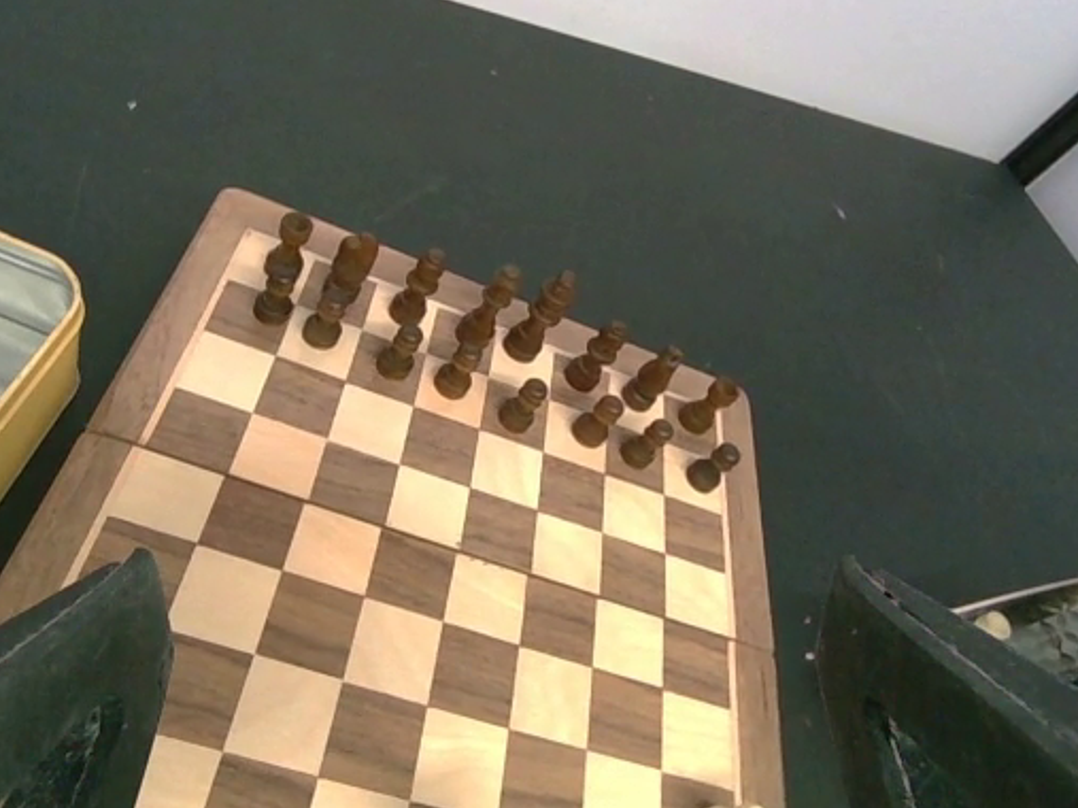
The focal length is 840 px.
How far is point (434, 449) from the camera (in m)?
0.346
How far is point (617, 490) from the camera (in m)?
0.371
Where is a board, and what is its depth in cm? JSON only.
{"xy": [453, 621], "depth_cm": 30.4}
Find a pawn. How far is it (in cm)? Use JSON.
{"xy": [596, 424], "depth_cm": 37.3}
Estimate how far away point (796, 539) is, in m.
0.428
